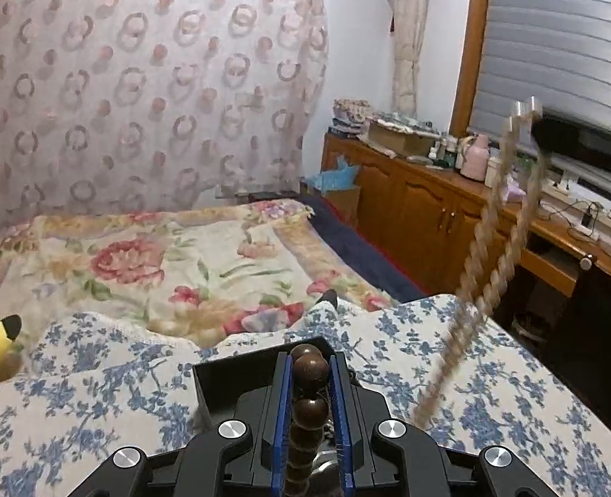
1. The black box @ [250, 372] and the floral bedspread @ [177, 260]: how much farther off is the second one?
0.76 m
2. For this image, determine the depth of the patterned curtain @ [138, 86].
1.62 m
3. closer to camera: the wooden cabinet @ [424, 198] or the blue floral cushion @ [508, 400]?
the blue floral cushion
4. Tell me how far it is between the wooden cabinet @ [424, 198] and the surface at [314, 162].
0.98 m
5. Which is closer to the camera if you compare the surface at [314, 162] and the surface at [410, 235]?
the surface at [410, 235]
